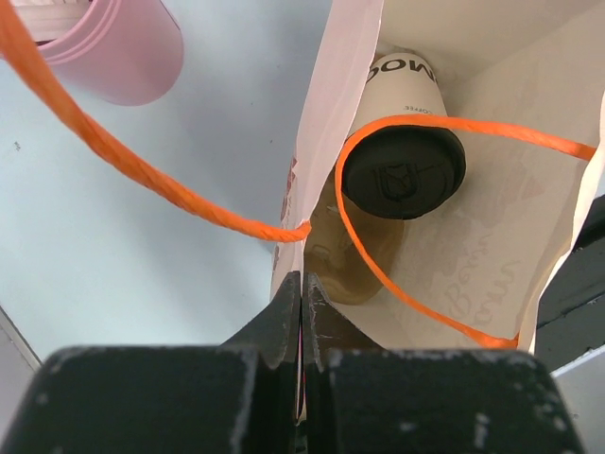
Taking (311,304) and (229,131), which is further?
(229,131)

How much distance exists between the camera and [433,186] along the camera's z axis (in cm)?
23.1

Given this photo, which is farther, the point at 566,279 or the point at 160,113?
the point at 566,279

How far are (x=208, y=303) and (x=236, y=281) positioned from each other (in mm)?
38

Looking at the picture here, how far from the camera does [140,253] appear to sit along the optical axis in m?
0.373

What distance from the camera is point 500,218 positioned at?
0.731 feet

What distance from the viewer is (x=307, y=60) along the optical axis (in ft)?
1.164

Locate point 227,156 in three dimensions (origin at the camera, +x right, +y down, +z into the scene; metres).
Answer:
(-0.077, -0.072, 0.364)

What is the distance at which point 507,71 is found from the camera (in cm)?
24.5

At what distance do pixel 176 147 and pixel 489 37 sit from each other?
278 mm

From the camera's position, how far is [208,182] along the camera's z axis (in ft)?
1.202

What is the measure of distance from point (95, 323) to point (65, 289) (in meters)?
0.044

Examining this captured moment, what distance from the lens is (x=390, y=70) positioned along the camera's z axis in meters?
0.257

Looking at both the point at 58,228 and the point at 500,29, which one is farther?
the point at 58,228

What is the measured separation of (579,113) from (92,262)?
410mm

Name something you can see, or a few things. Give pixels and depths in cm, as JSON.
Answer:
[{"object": "white cup", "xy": [406, 77], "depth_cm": 25.2}]

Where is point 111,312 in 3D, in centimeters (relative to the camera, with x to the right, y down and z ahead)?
(-20.2, 8.6, 38.0)

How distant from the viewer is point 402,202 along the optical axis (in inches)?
9.50
